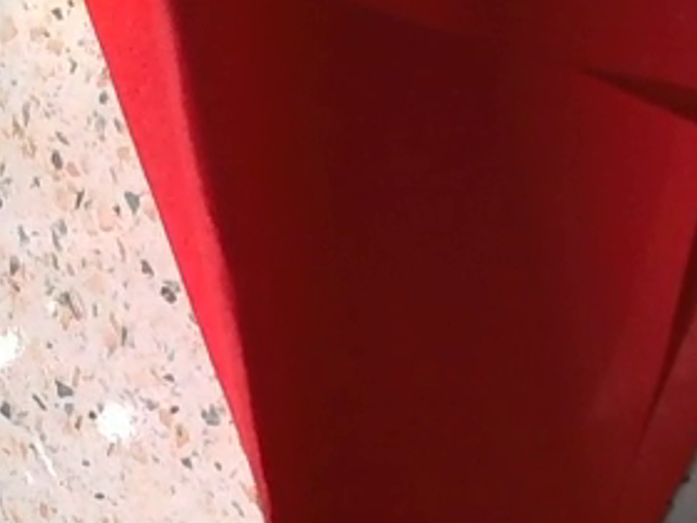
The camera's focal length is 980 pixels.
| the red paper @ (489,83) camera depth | 9 centimeters |
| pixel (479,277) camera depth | 9 centimeters |
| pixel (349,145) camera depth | 9 centimeters |
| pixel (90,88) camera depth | 12 centimeters |
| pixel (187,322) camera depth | 12 centimeters |
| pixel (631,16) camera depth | 8 centimeters |
